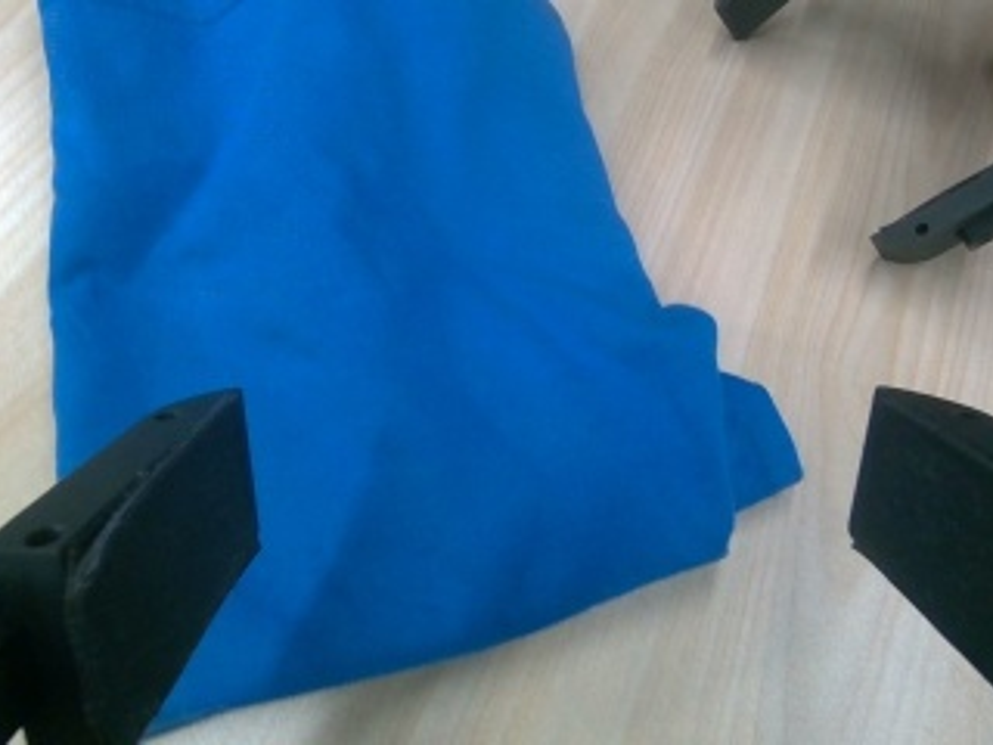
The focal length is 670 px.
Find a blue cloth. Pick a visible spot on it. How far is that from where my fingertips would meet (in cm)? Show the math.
Where the fingertips would meet: pixel (545, 411), depth ~ 11.2 cm
Blue cloth: pixel (345, 246), depth ~ 16.6 cm
Ahead = object depth - fingertip depth = 16.6 - 11.2 = 5.4 cm
Right of the fingertips ~ -4.4 cm
Down from the fingertips ~ -3.7 cm
Distance = sqrt(ahead**2 + right**2 + down**2) = sqrt(5.4**2 + (-4.4)**2 + (-3.7)**2) = 7.9 cm
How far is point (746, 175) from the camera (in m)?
0.21
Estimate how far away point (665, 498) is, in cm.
14.2
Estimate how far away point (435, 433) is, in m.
0.15
